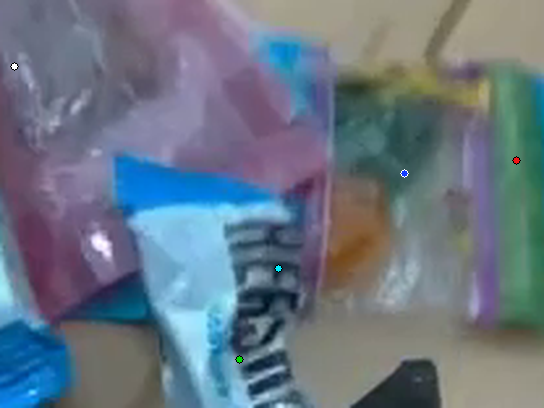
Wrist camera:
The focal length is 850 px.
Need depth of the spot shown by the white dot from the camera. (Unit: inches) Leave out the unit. 7.5
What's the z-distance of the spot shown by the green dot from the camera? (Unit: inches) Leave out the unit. 5.3
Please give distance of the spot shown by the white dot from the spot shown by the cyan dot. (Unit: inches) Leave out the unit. 3.1
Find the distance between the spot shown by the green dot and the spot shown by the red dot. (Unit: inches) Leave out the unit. 3.1
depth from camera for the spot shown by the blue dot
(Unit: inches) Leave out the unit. 6.9
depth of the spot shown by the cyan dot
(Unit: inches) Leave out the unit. 5.7
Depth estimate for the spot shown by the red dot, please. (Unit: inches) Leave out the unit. 7.0
